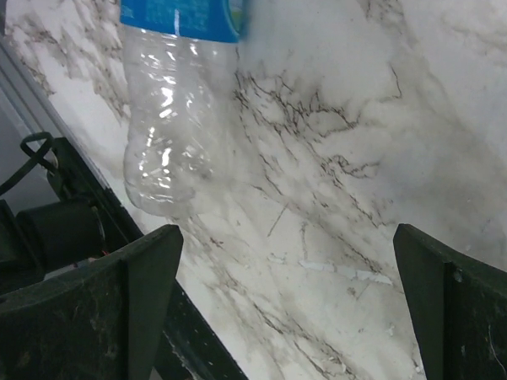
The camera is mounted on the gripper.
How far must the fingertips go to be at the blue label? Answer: Roughly 4.6 inches.
